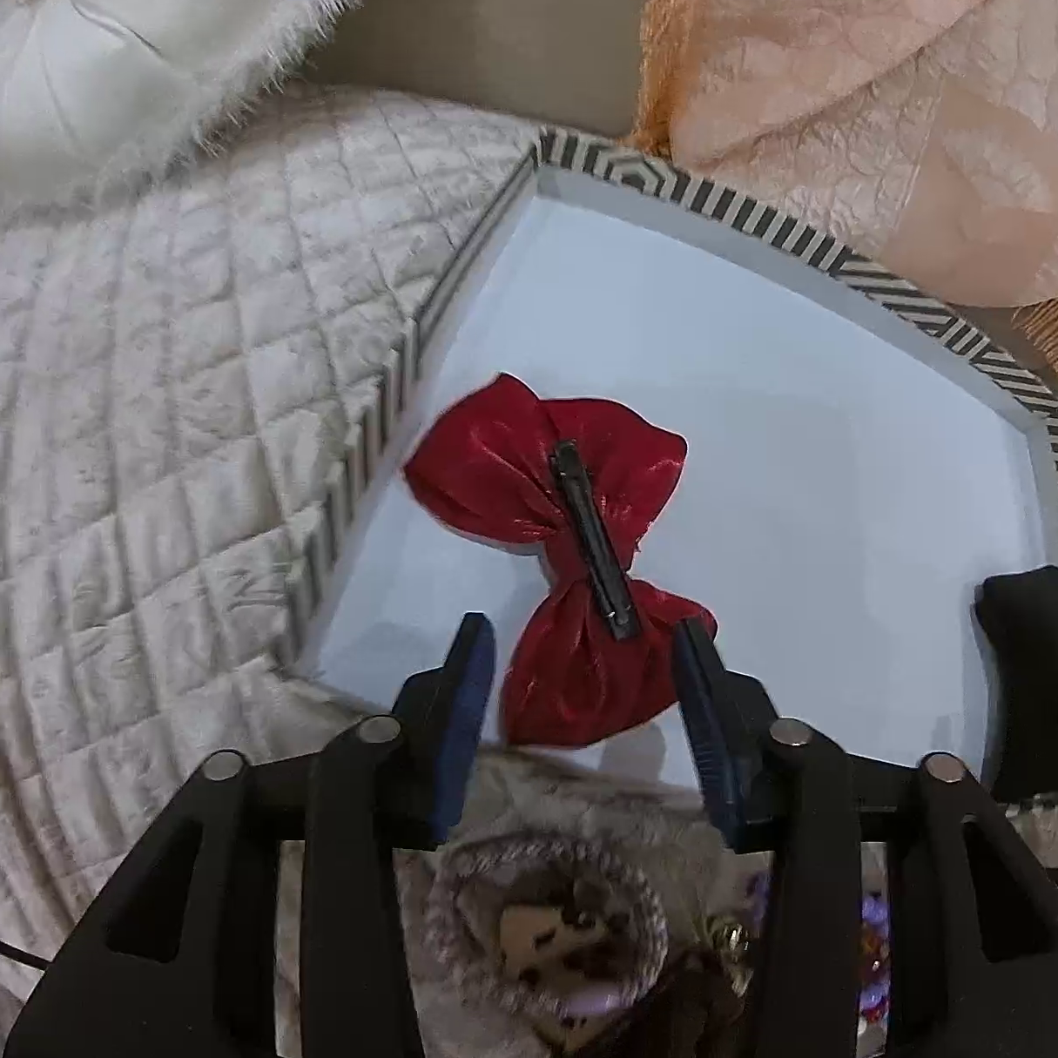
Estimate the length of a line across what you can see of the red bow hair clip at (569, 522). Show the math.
Physical span ≈ 10.7 cm
Edge pixels: (511, 375), (648, 722)
Span in the image = √((648 - 511)² + (722 - 375)²) = 373 px
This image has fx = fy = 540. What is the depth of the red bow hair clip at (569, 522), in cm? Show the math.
Depth = focal length · physical span / span in the image = 540 · 10.7 / 373 = 15.5 cm
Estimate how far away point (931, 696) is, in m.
0.17
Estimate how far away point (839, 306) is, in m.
0.23
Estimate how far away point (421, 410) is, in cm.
16.2
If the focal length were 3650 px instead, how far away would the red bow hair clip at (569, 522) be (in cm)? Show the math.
Depth = focal length · physical span / span in the image = 3650 · 10.7 / 373 = 104.7 cm
